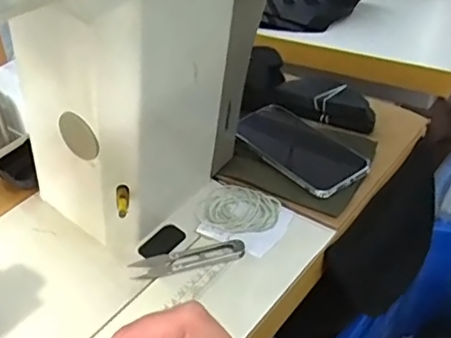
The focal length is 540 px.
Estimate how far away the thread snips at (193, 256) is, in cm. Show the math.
Opposite edges: (128, 268), (244, 244)
Physical size: about 11.9 cm
Apparent size = sqrt((244 - 128)^2 + (268 - 244)^2) = 118 px
Distance = focal length * physical size / apparent size = 540 * 11.9 / 118 = 54.5 cm
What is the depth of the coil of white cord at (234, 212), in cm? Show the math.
Opposite edges: (204, 199), (275, 223)
Physical size: about 8.2 cm
Apparent size = sqrt((275 - 204)^2 + (223 - 199)^2) = 75 px
Distance = focal length * physical size / apparent size = 540 * 8.2 / 75 = 59.0 cm
